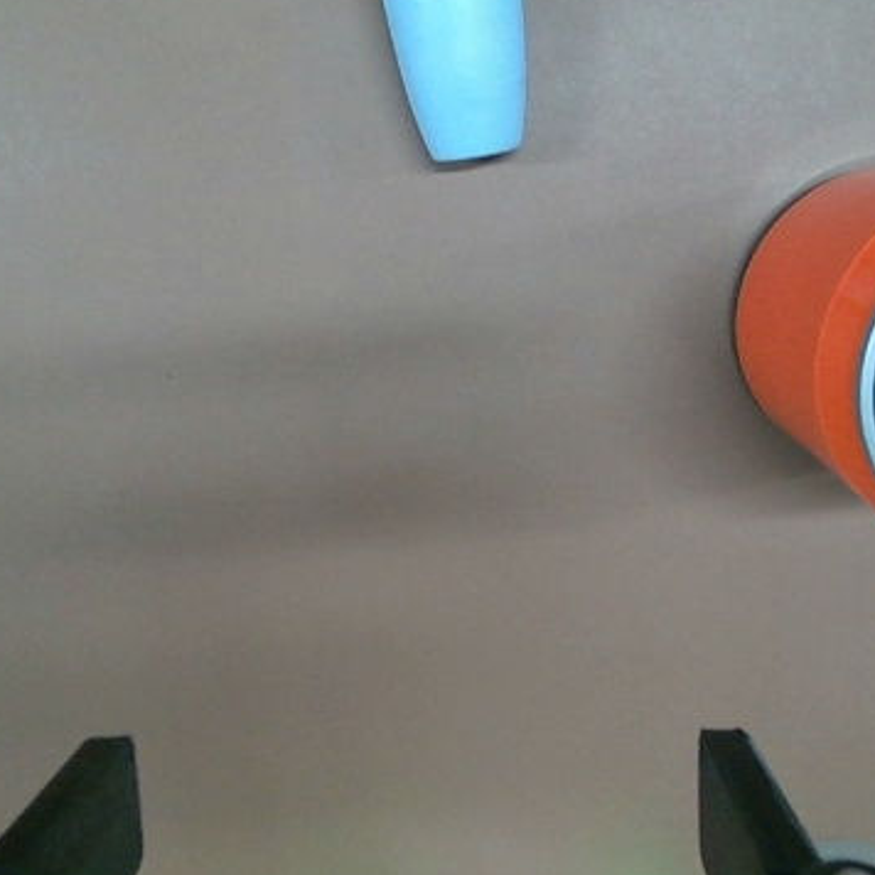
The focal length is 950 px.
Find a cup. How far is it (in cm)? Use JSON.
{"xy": [458, 50], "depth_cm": 51.3}
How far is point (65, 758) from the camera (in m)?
0.69
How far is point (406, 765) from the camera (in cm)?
68.0
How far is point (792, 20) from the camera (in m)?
0.56
